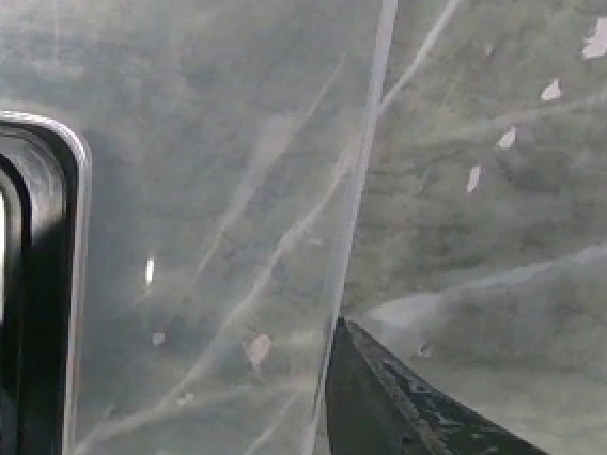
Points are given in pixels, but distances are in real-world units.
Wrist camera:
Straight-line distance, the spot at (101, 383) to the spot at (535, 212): 3.6 inches.
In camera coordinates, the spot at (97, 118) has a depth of 5.9 inches.
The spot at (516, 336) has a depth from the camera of 6.5 inches.
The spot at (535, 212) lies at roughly 6.2 inches from the camera.
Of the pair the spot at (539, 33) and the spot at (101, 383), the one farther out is the spot at (101, 383).
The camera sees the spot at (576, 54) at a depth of 5.8 inches.
